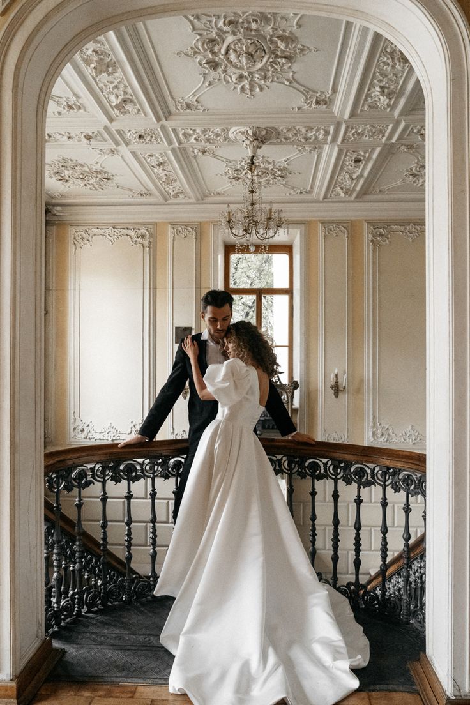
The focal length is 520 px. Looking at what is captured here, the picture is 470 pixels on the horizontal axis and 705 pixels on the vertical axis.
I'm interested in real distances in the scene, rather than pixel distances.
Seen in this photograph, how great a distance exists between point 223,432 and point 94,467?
30.1 inches

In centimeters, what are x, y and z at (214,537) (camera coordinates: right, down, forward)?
(-10, 85, 239)

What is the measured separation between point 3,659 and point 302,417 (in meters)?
5.10

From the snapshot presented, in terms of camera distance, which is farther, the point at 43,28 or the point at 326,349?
the point at 326,349

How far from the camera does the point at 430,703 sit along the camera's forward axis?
1994 mm

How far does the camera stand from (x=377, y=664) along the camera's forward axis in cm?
231

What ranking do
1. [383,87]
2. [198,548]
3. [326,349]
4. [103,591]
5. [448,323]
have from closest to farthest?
1. [448,323]
2. [198,548]
3. [103,591]
4. [383,87]
5. [326,349]

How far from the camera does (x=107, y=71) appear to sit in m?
3.63

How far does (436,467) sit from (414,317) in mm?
4942

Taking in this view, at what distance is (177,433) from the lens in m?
6.78

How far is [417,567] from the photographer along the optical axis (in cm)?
378

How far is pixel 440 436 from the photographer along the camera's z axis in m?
2.05

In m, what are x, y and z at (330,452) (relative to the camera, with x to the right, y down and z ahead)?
(0.54, 0.57, 2.96)

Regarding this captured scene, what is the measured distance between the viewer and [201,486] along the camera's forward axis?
8.32ft

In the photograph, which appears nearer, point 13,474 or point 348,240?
point 13,474

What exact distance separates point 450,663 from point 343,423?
4816 millimetres

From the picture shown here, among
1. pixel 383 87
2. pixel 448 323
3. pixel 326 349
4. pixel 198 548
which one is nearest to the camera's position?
pixel 448 323

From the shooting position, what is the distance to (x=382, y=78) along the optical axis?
12.1ft

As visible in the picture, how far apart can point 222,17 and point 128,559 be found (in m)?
3.24

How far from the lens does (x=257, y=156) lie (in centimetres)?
520

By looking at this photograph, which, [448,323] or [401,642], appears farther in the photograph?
[401,642]

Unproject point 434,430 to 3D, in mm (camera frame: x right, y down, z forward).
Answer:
(807, 316, 2107)

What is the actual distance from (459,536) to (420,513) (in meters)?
5.04
